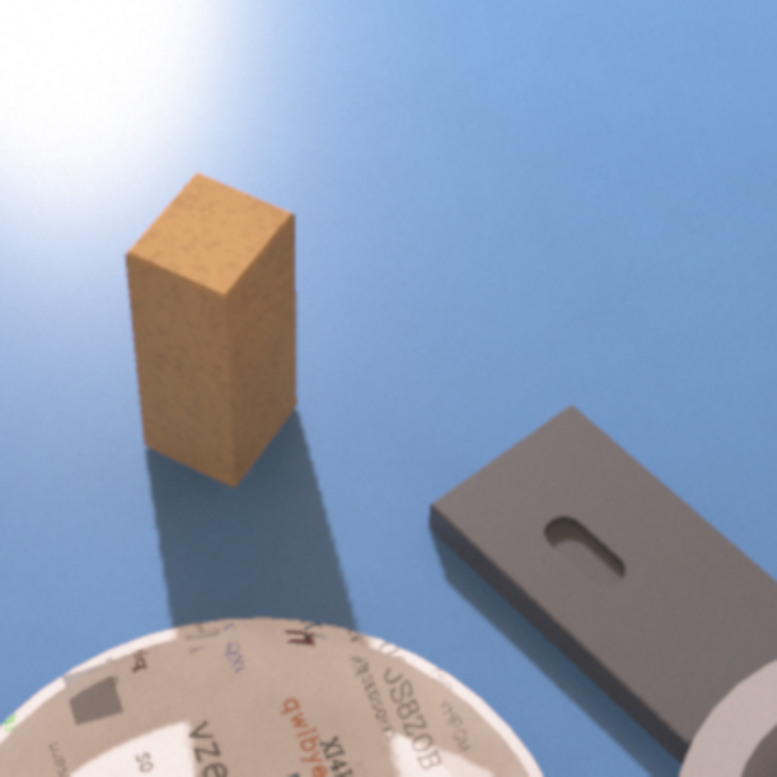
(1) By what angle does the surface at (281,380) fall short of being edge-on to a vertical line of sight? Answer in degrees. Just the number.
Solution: 0
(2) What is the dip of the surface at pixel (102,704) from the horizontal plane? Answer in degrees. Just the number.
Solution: 27
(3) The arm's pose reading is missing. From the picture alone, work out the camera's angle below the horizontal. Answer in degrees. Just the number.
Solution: 51
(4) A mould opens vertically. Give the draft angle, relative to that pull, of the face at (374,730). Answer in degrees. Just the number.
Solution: 89
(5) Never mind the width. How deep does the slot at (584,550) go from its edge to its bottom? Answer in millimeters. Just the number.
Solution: 3
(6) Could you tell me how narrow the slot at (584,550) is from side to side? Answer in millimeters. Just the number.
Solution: 11
